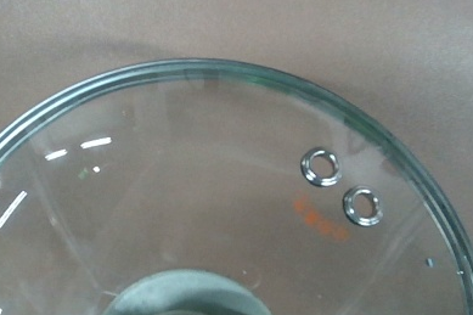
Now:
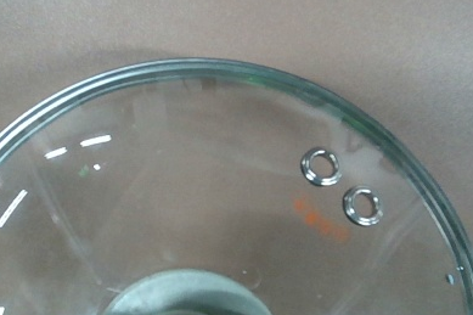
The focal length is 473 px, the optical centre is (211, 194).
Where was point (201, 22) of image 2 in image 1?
[198, 15]
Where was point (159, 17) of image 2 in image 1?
[159, 9]
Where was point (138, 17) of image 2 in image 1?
[138, 9]
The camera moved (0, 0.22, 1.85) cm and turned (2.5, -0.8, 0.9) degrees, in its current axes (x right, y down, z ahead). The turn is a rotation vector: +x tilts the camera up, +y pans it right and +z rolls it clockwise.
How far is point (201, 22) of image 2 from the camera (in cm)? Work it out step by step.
Match in image 1: (198, 15)
Lens distortion: small
Without the rotation = (198, 15) rotated by (-2.5, 0.8, -0.9) degrees = (202, 38)
Shift in y = 38 - 22 = 16 px
Pixels from centre = 38 - 194 = -156 px
Depth = (focal length · move down - pixels from centre · move ahead) / shift = (473 · 0.22 - (-156) · 1.85) / 16 = (104.06 - (-288.6)) / 16 = 392.66 / 16 = 24.5 cm
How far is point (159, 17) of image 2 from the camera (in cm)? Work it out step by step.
Match in image 1: (159, 9)
Lens distortion: small
Without the rotation = (159, 9) rotated by (-2.5, 0.8, -0.9) degrees = (164, 33)
Shift in y = 33 - 17 = 16 px
Pixels from centre = 33 - 194 = -161 px
Depth = (focal length · move down - pixels from centre · move ahead) / shift = (473 · 0.22 - (-161) · 1.85) / 16 = (104.06 - (-297.85)) / 16 = 401.91 / 16 = 25.1 cm
